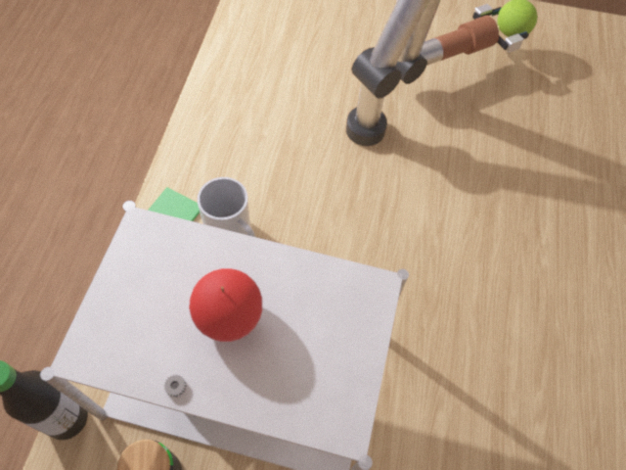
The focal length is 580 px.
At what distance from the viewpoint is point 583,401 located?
865 mm

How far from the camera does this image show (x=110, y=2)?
2491mm

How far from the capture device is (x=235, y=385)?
63.7 cm

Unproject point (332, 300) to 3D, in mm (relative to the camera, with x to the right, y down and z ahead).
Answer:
(23, 77, 690)

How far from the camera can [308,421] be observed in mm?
622

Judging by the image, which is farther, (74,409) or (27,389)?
(74,409)

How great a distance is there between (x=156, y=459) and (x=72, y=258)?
1.35 m

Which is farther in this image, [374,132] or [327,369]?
[374,132]

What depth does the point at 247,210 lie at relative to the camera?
2.956 ft

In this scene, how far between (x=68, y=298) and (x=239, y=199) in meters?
1.14

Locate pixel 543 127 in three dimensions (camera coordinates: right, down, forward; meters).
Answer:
(0.442, -0.205, 1.115)

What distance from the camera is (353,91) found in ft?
3.74

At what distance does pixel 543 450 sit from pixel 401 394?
0.698 feet

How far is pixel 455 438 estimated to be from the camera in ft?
2.73

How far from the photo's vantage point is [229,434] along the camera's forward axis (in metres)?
0.81

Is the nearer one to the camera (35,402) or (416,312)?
(35,402)

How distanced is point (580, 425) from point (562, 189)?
16.37 inches
